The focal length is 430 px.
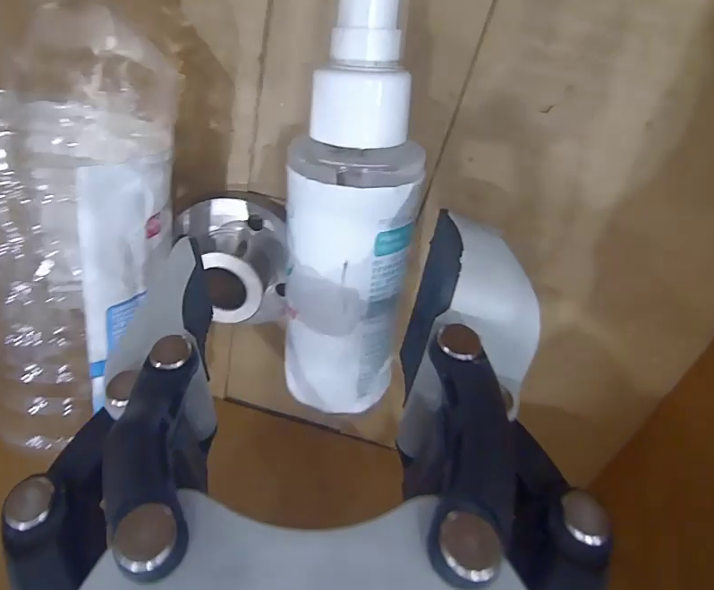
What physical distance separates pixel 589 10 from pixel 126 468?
0.145 meters

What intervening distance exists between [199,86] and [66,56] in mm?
43

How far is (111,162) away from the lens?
102 mm

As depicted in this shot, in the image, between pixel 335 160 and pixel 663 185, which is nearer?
pixel 335 160

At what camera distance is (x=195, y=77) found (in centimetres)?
12.6

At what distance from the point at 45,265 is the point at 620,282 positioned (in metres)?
0.177

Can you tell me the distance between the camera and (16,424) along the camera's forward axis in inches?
5.44

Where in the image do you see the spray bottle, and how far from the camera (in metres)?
[345,256], 0.116 metres

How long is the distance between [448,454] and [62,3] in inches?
5.11

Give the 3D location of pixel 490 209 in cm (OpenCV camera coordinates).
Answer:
(4.2, -2.7, 13.9)

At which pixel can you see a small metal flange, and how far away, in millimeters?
(232, 265), 138 millimeters

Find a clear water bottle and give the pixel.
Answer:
(38,194)

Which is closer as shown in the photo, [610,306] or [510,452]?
[510,452]

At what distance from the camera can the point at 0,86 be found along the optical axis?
0.277ft

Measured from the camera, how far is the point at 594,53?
0.111 meters

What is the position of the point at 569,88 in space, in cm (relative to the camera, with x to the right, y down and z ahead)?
(5.8, -5.7, 11.7)

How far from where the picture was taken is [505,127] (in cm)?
12.5

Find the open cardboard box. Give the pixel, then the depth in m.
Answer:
(658,57), 0.110 m

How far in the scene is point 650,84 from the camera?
4.47 inches

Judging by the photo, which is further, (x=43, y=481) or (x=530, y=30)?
(x=530, y=30)

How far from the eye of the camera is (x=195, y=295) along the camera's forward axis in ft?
0.340
